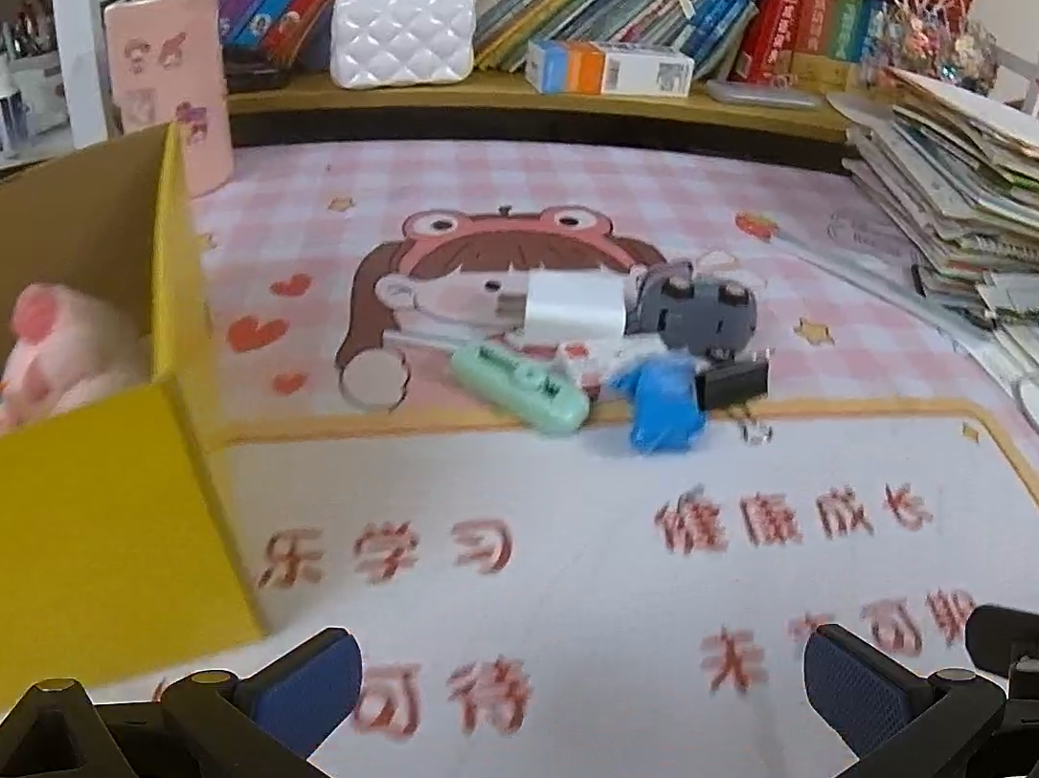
**To push the white charger near 575,306 closer to the black binder clip near 733,383, which way in the camera image should the gripper shove it, right or left?**
Right.

**In a horizontally flipped copy of this image, which side of the pink plush near 72,352 would the blue toy near 666,402 be on, left or right?**
Left.

**If a sideways scanning beam hits the pink plush near 72,352 after the mint green gadget near 522,386, is it travelling toward the right or left?**
Left.

**Suppose someone stood far beyond both objects, looking straight back toward the camera. Which would be nearer to them, the pink plush near 72,352 or the white charger near 575,306?**
The white charger.

**If someone meant to list the mint green gadget near 522,386 and the black binder clip near 733,383 from right to left but mistakenly went left to right, which would they name first, the mint green gadget near 522,386 or the black binder clip near 733,383?**
The mint green gadget.

